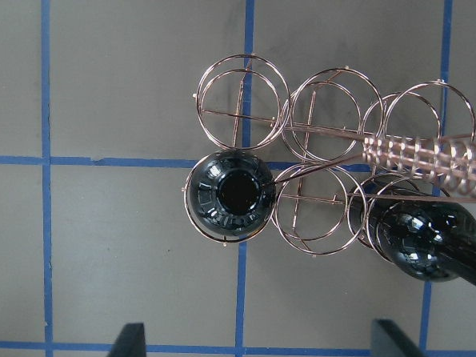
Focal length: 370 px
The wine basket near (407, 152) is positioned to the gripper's right.
